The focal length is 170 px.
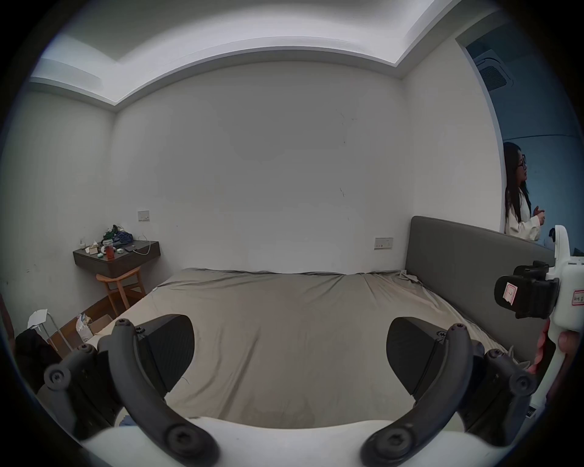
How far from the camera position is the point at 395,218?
1.273 meters

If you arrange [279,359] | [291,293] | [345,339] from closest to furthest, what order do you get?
[279,359] < [345,339] < [291,293]

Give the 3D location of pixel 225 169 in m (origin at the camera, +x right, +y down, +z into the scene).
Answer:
(-0.503, -0.489, 1.196)

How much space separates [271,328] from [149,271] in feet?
4.997

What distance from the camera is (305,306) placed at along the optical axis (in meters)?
0.913

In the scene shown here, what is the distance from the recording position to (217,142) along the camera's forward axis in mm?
1150

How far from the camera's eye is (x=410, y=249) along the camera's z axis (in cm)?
124.8

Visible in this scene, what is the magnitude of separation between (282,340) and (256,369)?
18.3 centimetres

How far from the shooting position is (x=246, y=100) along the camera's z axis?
1081 mm

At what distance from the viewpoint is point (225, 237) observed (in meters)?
1.299

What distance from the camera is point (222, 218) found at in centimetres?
126.9

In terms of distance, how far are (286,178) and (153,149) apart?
4.263ft

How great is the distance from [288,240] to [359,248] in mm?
570

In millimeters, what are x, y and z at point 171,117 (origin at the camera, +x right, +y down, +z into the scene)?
(-1091, -1060, 1074)

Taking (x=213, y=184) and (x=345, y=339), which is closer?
(x=345, y=339)

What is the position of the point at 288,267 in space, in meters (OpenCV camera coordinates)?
(-0.029, 0.263, 1.348)

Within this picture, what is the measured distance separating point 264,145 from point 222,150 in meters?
0.332

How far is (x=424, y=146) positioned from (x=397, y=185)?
0.429m

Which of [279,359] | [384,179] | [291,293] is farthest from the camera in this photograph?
[384,179]

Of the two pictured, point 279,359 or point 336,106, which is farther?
point 336,106

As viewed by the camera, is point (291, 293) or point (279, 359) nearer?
point (279, 359)

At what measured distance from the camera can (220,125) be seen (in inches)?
44.12

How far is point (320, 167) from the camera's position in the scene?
1.201 meters
